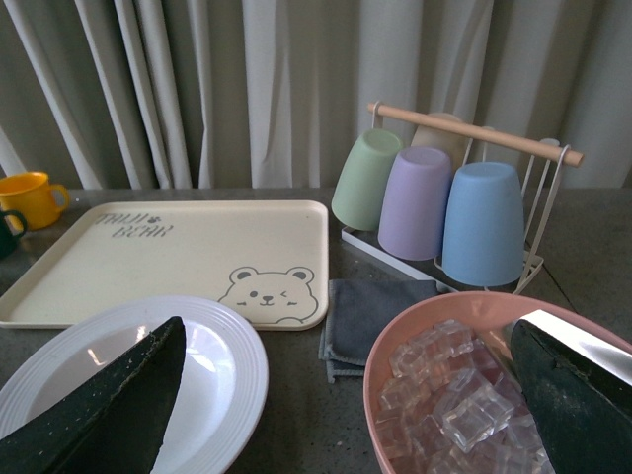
How far into the scene is the point at 254,358, counting from the camera?
Answer: 338 millimetres.
For the pink ice bowl at 395,339 and the plate at 239,344, whose distance to the camera is larger?
Answer: The plate.
Along the viewing direction, how far away is the point at 142,145?
Answer: 664 millimetres.
What is the depth value of the point at 379,29?
Answer: 537 millimetres.
Find the depth of the point at 11,201.
Answer: 560 millimetres.
how far apart the plate at 239,344 and the pink ice bowl at 395,339
Answer: 144 millimetres.
Can you tell how much farther the camera is from the point at 284,332 than from the point at 429,311?
Answer: 102 millimetres.
camera to the point at 130,72 distance pls
Answer: 599 millimetres.
